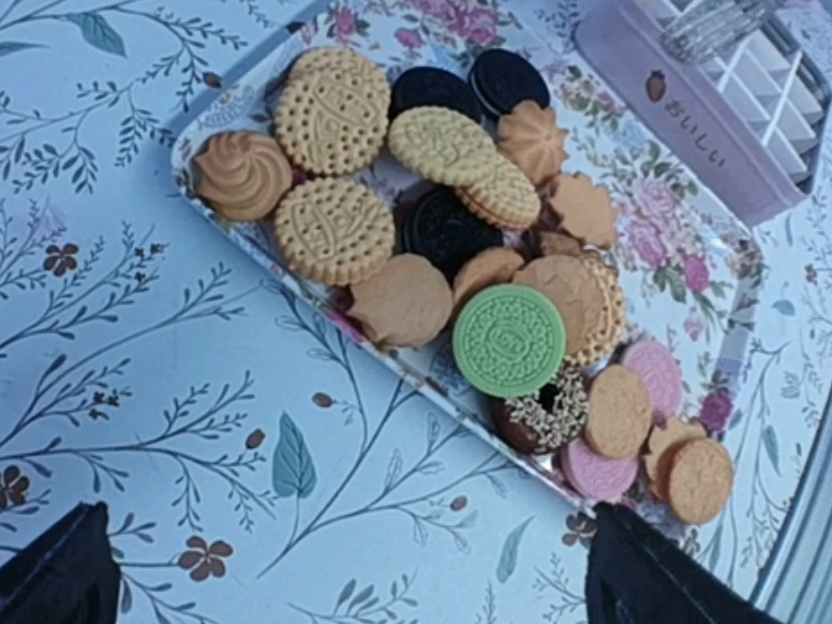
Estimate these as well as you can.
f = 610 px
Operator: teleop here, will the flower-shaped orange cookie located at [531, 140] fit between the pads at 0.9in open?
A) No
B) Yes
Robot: A)
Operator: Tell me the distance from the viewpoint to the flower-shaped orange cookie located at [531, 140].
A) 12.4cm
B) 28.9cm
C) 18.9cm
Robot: B)
